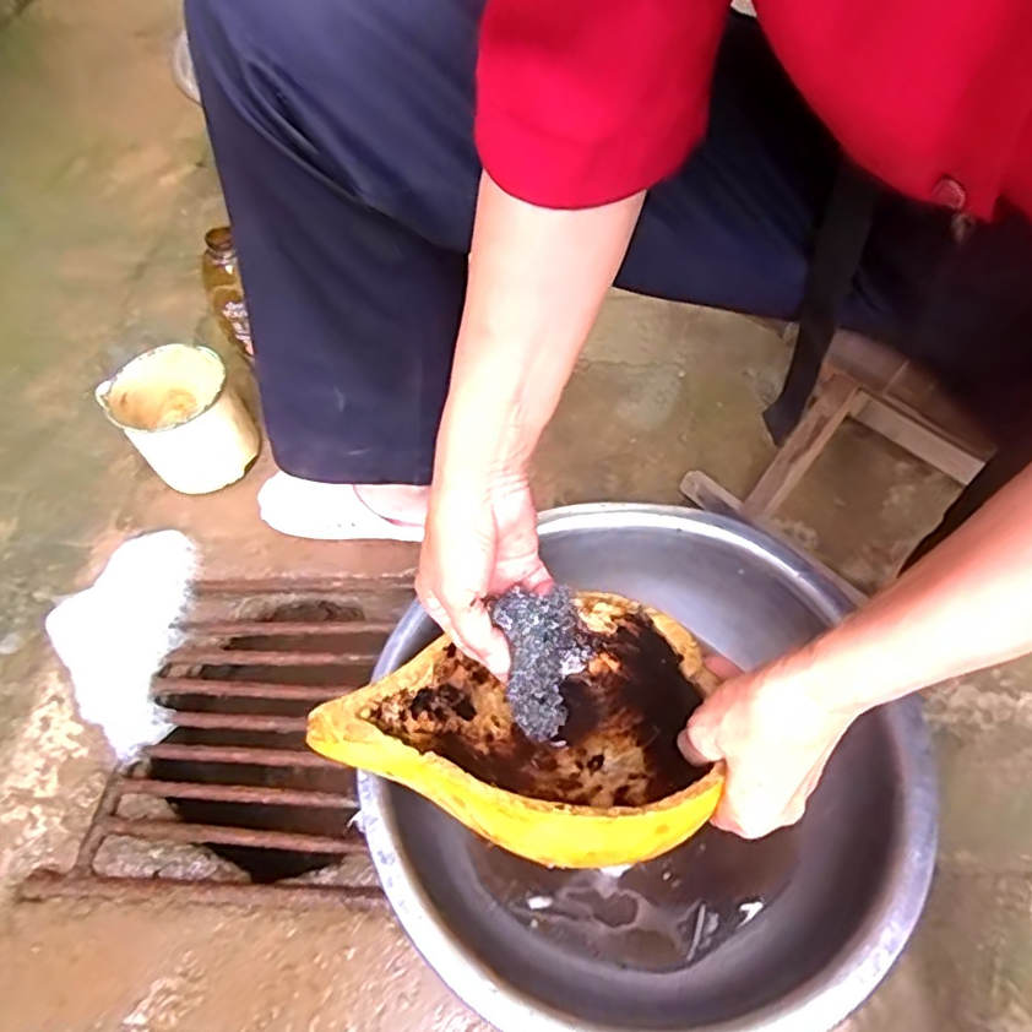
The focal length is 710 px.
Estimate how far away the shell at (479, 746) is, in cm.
46.0
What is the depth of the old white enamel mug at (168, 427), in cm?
74.0
